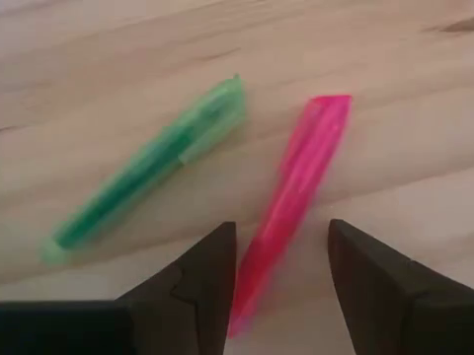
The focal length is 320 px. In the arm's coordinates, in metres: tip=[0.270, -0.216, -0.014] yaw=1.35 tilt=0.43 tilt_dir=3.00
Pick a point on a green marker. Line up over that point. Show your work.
Green marker: at (153, 168)
Where the gripper would land: (287, 233)
Gap right in the picture: about -0.046 m
Gap up in the picture: about 0.022 m
Picture right, in the arm's axes = (cos(yaw), sin(yaw)) = (cos(1.35), sin(1.35)) = (0.219, 0.976)
Picture up, in the arm's axes = (-sin(yaw), cos(yaw)) = (-0.976, 0.219)
Move = gap right * picture right + gap up * picture up = -0.046 * (0.219, 0.976) + 0.022 * (-0.976, 0.219) = (-0.032, -0.040) m
Target = tip + move = (0.270, -0.216) + (-0.032, -0.040) = (0.238, -0.256) m
Length of the move = sqrt((-0.032)^2 + (-0.040)^2) = 0.051 m
Already lined up (within 0.02 m)? 0.051 >= 0.02, so no
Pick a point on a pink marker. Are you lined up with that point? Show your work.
Pink marker: at (296, 182)
Where the gripper would land: (287, 233)
Gap right in the picture: about 0.003 m
Gap up in the picture: about 0.017 m
Picture right, in the arm's axes = (cos(yaw), sin(yaw)) = (cos(1.35), sin(1.35)) = (0.219, 0.976)
Picture up, in the arm's axes = (-sin(yaw), cos(yaw)) = (-0.976, 0.219)
Move = gap right * picture right + gap up * picture up = 0.003 * (0.219, 0.976) + 0.017 * (-0.976, 0.219) = (-0.016, 0.007) m
Target = tip + move = (0.270, -0.216) + (-0.016, 0.007) = (0.254, -0.209) m
Length of the move = sqrt((-0.016)^2 + 0.007^2) = 0.017 m
Lined up (within 0.02 m)? 0.017 < 0.02, so yes
